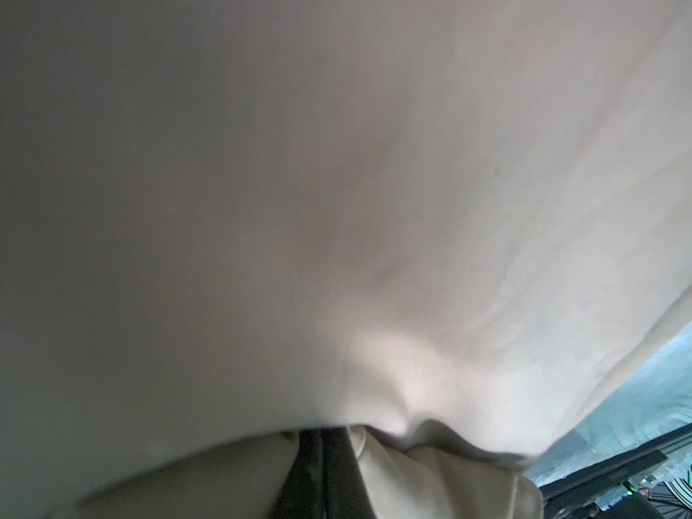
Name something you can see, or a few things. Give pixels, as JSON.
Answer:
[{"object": "cloth", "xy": [361, 202]}]

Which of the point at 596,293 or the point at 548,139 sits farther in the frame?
the point at 596,293

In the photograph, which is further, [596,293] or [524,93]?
[596,293]

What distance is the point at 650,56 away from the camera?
5.8 cm

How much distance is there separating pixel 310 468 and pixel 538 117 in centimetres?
8.6

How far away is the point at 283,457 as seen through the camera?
0.262ft

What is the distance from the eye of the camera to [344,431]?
0.275 feet

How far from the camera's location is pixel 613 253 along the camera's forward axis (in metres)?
0.077

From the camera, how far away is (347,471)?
6.9 centimetres

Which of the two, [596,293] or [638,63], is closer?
[638,63]

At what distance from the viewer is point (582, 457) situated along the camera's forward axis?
0.240m

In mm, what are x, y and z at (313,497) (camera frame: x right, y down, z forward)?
(-7, 48, 62)

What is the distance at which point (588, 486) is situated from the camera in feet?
1.019

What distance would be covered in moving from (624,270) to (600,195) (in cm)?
2.7

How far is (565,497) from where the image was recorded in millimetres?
306

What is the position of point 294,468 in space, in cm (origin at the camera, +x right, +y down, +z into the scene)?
(-1.3, 4.8, 7.0)
